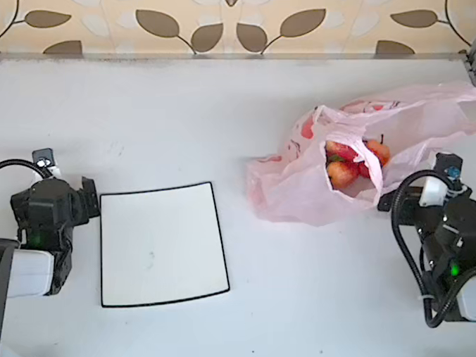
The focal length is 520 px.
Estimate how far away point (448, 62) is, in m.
1.230
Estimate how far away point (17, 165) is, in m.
0.817
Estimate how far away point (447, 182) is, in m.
0.765
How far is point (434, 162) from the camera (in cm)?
80.1
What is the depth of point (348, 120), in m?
0.830
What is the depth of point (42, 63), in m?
1.233
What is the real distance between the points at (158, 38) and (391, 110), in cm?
59.4
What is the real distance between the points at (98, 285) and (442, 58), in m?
0.936
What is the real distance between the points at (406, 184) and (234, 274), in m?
0.338
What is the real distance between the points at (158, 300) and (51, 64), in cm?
63.4
